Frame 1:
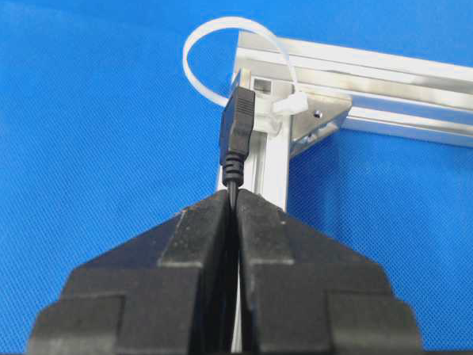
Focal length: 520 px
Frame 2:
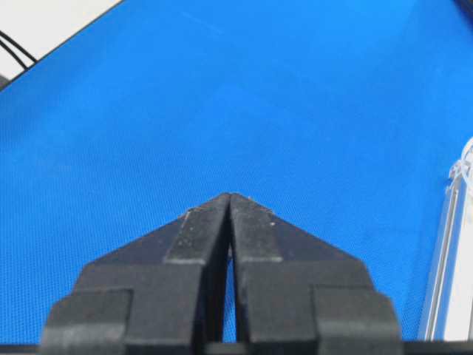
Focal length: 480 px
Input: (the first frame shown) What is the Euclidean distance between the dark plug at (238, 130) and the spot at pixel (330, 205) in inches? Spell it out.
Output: four inches
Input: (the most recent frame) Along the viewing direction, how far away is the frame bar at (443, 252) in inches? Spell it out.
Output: eleven inches
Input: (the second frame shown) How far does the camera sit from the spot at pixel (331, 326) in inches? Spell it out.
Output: three inches
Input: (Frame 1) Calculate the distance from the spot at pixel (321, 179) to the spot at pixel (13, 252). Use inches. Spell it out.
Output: six inches
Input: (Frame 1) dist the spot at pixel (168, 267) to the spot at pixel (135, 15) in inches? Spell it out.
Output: nine inches
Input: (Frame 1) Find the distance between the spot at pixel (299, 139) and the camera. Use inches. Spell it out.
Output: nine inches
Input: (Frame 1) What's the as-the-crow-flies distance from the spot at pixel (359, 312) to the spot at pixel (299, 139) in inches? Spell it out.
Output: six inches
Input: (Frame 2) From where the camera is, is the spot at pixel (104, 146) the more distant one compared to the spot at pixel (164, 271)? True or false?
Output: true
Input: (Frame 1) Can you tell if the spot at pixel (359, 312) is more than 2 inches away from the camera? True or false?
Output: true
